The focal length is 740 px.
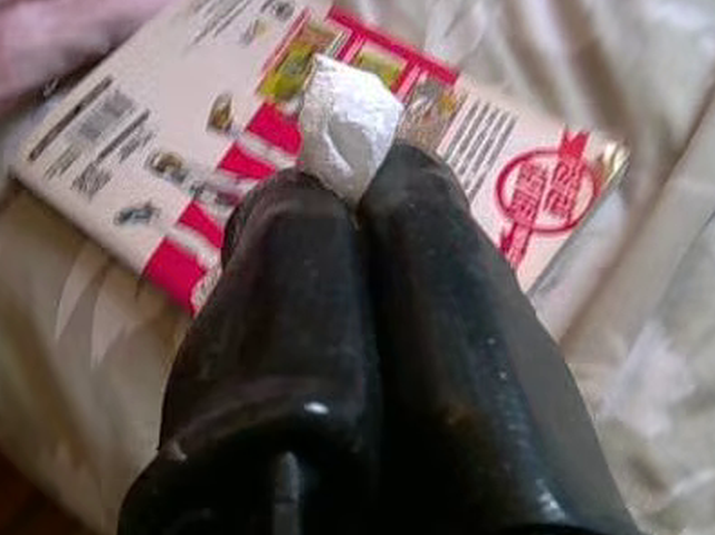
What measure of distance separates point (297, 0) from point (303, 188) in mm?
290

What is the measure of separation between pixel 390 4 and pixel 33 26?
0.17 meters

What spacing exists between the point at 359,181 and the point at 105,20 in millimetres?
302

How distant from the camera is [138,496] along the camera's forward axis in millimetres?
79

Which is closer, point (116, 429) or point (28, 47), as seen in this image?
point (116, 429)

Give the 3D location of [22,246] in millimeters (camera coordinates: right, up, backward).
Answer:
(-144, 9, -305)

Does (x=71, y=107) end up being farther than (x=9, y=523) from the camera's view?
No

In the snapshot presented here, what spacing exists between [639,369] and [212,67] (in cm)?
21.7

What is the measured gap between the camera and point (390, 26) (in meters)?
0.34

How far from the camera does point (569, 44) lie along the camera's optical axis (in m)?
0.33

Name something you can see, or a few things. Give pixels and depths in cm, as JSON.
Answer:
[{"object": "small white crumpled wad", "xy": [348, 120], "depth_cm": 7.7}]

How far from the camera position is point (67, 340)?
0.943ft

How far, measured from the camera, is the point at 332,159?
0.253 feet

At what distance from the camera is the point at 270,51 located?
32.7cm

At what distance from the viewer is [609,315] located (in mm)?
264

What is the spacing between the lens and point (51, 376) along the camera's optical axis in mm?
289

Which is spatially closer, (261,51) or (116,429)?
(116,429)

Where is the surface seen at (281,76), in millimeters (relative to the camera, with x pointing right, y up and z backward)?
(-34, 84, -319)
